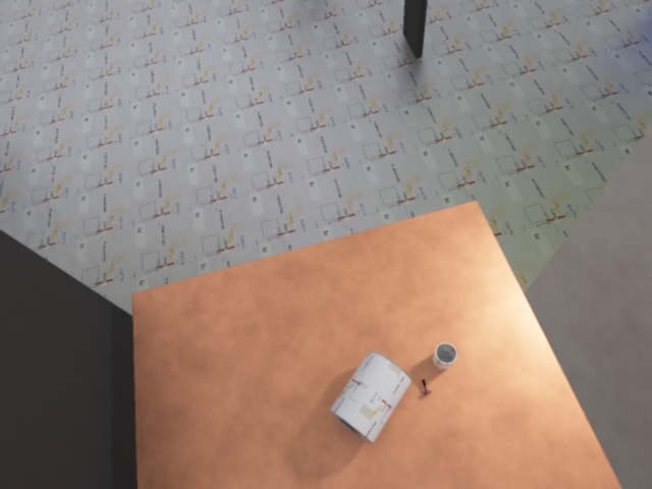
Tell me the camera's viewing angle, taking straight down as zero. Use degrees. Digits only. 29
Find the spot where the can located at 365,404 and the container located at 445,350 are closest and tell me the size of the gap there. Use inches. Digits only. 2
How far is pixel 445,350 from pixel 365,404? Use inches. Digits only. 7
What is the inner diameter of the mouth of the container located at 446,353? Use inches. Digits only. 1
